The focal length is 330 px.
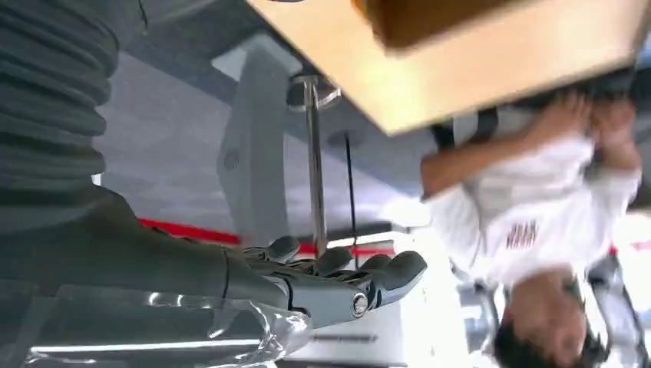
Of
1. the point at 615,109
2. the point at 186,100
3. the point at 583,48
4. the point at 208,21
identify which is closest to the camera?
the point at 583,48

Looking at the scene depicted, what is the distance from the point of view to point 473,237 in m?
0.885

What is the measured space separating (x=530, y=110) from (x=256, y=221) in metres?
0.901

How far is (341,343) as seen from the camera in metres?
5.561

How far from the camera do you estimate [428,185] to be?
0.901 metres

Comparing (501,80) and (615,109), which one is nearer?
(501,80)

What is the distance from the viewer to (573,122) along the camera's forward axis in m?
0.747

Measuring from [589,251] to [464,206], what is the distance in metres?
0.357

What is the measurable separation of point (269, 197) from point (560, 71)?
3.296 ft

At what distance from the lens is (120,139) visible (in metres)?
2.230

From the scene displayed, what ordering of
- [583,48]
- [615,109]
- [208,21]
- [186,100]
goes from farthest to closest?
1. [186,100]
2. [208,21]
3. [615,109]
4. [583,48]

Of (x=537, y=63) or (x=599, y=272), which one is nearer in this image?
(x=537, y=63)

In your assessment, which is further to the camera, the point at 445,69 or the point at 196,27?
the point at 196,27

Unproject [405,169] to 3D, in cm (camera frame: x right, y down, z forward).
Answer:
(78.0, -17.0, 325.5)

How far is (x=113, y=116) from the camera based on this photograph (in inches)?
76.84

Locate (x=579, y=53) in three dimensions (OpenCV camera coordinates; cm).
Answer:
(33.6, -17.7, 43.6)

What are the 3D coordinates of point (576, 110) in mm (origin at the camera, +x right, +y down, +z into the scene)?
(570, -172, 747)

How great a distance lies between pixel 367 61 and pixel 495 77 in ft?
0.648

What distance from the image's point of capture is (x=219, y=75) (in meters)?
1.659

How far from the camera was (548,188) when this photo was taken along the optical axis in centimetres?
83.5

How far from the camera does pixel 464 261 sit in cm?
90.7

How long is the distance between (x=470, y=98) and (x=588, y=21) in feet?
0.559

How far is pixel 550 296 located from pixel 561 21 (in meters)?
0.733
